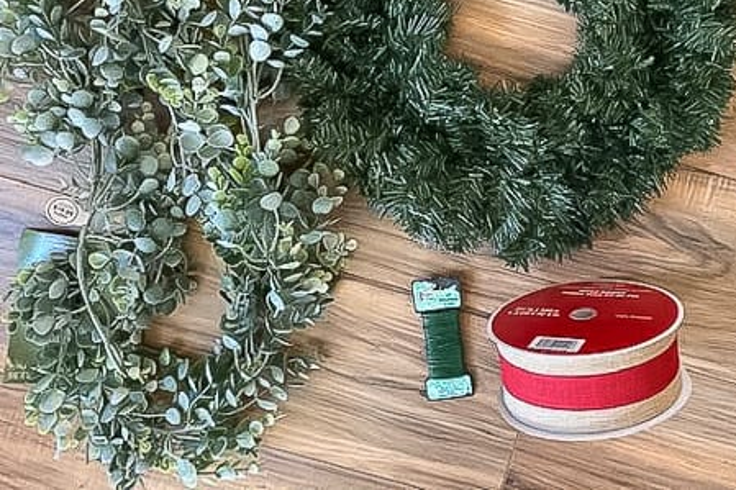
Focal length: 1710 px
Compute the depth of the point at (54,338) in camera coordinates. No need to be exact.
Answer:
1.6 m
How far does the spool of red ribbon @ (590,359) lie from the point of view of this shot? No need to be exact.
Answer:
1.5 m
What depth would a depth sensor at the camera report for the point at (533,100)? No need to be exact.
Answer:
1.6 m
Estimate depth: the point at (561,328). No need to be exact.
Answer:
1.5 m
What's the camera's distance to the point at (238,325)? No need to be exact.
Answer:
1.6 m
